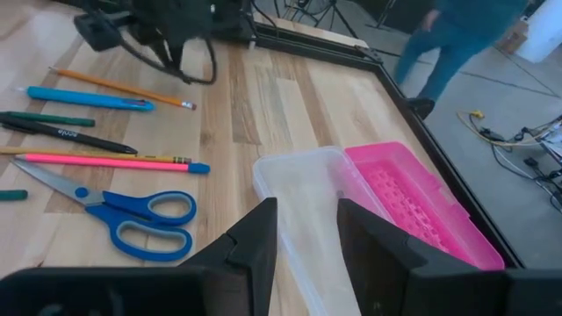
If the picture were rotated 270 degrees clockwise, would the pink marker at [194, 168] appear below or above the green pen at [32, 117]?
above
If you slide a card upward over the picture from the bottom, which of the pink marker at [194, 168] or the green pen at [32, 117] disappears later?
the green pen
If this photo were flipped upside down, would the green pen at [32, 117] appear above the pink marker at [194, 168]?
no
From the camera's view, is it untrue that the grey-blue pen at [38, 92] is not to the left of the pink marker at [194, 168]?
yes
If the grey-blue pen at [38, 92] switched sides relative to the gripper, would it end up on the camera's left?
no
